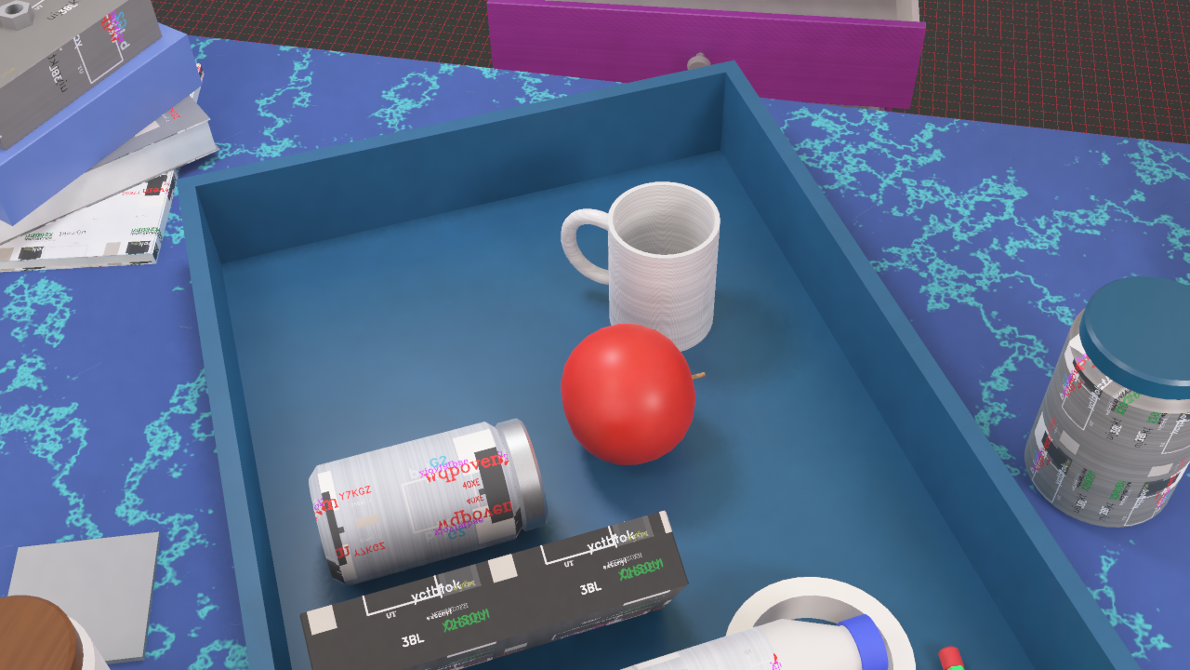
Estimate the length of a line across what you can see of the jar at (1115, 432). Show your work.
Physical size: about 14.6 cm
Opposite edges: (1082, 520), (1173, 281)
Size in pixels = sqrt((1173 - 1082)^2 + (520 - 281)^2) = 256 px
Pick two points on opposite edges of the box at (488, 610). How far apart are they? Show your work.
Physical size: about 18.4 cm
Opposite edges: (309, 661), (679, 556)
Size in pixels = sqrt((679 - 309)^2 + (661 - 556)^2) = 385 px
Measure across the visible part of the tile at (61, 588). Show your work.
Physical size: about 8.4 cm
Opposite edges: (11, 582), (152, 600)
Size in pixels = sqrt((152 - 11)^2 + (600 - 582)^2) = 142 px
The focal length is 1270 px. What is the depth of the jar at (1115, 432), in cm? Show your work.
Distance = focal length * physical size / size in pixels = 1270 * 14.6 / 256 = 72.4 cm
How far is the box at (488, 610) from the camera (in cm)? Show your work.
Distance = focal length * physical size / size in pixels = 1270 * 18.4 / 385 = 60.7 cm
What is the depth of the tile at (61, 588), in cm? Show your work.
Distance = focal length * physical size / size in pixels = 1270 * 8.4 / 142 = 75.1 cm
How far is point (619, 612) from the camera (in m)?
0.65
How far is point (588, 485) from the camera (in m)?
0.76
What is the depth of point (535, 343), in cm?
83.7
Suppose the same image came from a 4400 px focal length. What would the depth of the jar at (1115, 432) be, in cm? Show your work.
Distance = focal length * physical size / size in pixels = 4400 * 14.6 / 256 = 250.9 cm
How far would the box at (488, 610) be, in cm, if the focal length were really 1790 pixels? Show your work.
Distance = focal length * physical size / size in pixels = 1790 * 18.4 / 385 = 85.5 cm
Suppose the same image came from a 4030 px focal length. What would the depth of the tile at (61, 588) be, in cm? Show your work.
Distance = focal length * physical size / size in pixels = 4030 * 8.4 / 142 = 238.4 cm
